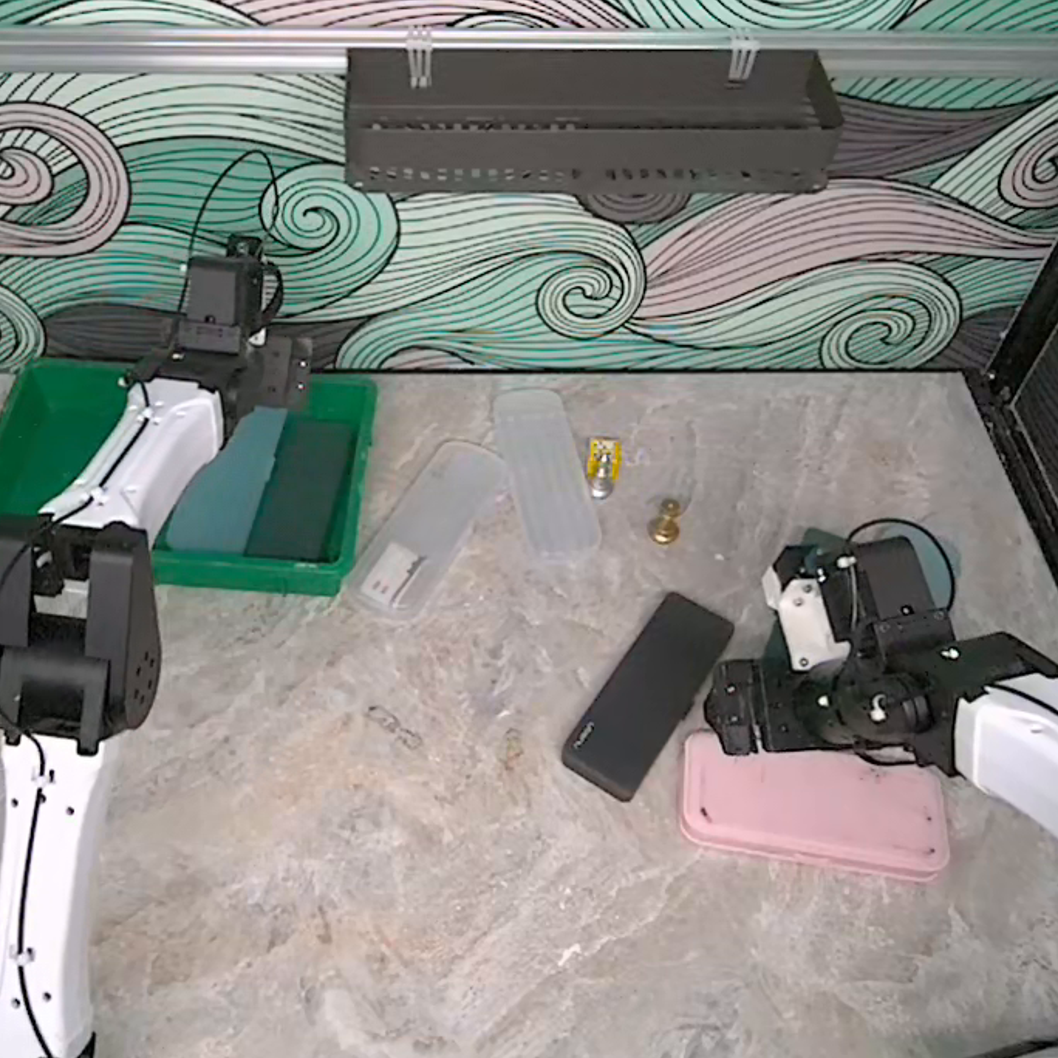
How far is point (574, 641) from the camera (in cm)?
102.8
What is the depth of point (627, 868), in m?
0.89
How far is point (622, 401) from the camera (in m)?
1.22
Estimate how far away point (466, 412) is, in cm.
121.3
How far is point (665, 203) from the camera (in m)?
1.12
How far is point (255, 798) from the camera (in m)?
0.93
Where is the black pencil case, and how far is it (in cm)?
(636, 716), 95.6 cm
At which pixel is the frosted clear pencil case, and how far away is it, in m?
(441, 508), 1.119 m
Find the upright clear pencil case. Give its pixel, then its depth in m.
(562, 515), 1.107 m
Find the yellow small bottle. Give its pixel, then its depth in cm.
(602, 458), 110.1 cm
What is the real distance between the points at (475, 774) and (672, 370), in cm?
53.8
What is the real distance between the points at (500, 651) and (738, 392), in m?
0.43
